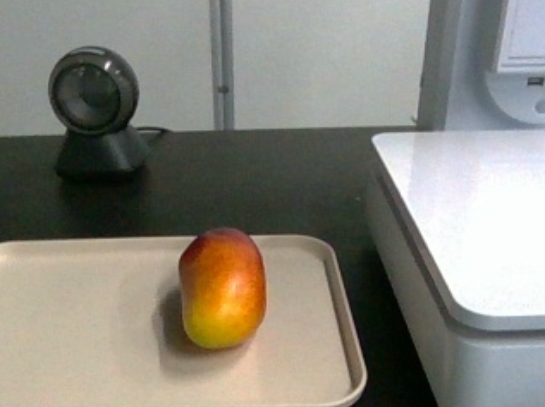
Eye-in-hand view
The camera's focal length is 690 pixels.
To get to the dark red mango, which way along the depth axis does the round black scanner move, closer to the camera or farther from it?
closer
Please state how far the dark red mango at (224, 289) has to travel left/right, up/down and forward/back, in directions relative to the camera, to get to the beige tray at (59, 347). Use inches. Roughly is fine. Use signs: + is right and down and forward.
(-5, 2, 1)
Which is it in the photo: is the dark red mango to the left or to the right of the round black scanner?
right
Is the width of the dark red mango smaller than 5.2 inches?
Yes
For the round black scanner to reach the beige tray at (59, 347), which vertical direction in the image does it need to move?
down
